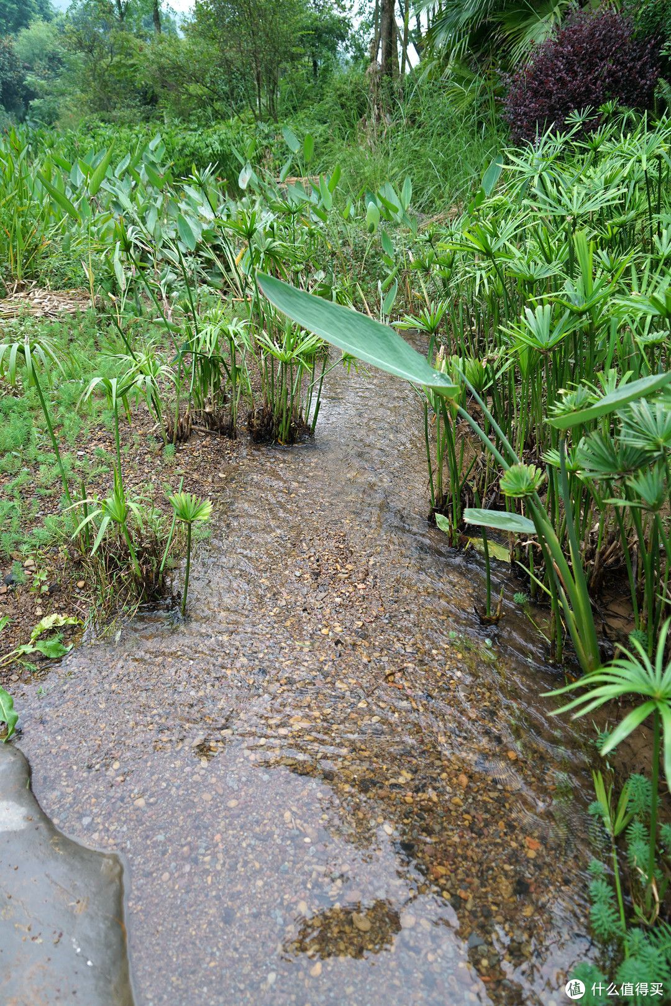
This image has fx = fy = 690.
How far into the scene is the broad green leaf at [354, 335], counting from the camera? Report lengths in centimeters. From the viewpoint of this photo, the broad green leaf at [354, 335] is 130.2 centimeters away.
